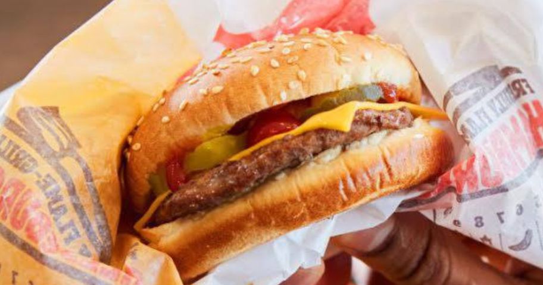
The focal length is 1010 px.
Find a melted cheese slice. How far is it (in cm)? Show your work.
Pixel: (315, 122)
Opposite edges: (134, 225), (439, 110)
Size in pixels = sqrt((439 - 134)^2 + (225 - 110)^2) = 326 px
Actual size ≈ 10.3 cm
Distance = focal length * actual size / size in pixels = 1010 * 10.3 / 326 = 31.9 cm
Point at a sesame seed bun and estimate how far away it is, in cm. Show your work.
Pixel: (305, 197)
Opposite edges: (159, 250), (448, 140)
Size in pixels = sqrt((448 - 159)^2 + (250 - 140)^2) = 309 px
Actual size ≈ 9.8 cm
Distance = focal length * actual size / size in pixels = 1010 * 9.8 / 309 = 32.0 cm
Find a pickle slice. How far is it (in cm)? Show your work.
Pixel: (343, 98)
Opposite edges: (302, 113), (380, 88)
Size in pixels = sqrt((380 - 302)^2 + (113 - 88)^2) = 82 px
Actual size ≈ 2.7 cm
Distance = focal length * actual size / size in pixels = 1010 * 2.7 / 82 = 33.3 cm
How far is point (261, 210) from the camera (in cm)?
31.6
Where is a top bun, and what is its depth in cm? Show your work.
Pixel: (260, 90)
Opposite edges: (131, 140), (396, 45)
Size in pixels = sqrt((396 - 131)^2 + (140 - 45)^2) = 282 px
Actual size ≈ 9.2 cm
Distance = focal length * actual size / size in pixels = 1010 * 9.2 / 282 = 33.0 cm
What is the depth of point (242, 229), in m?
0.319
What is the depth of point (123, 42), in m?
0.357
